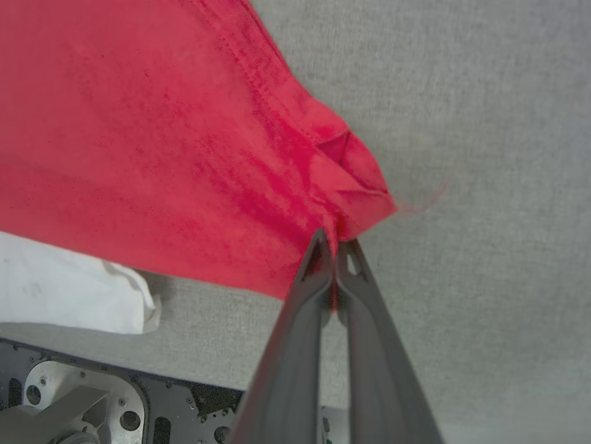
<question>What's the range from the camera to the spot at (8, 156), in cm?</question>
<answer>about 15.7 centimeters</answer>
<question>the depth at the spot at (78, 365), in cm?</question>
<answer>about 41.7 centimeters</answer>
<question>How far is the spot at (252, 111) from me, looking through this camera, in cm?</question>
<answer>about 13.5 centimeters</answer>
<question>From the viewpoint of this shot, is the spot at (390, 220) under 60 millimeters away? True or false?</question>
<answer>false</answer>
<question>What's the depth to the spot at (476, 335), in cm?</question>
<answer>about 13.7 centimeters</answer>
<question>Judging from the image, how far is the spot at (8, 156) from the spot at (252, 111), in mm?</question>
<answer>about 126 millimeters</answer>
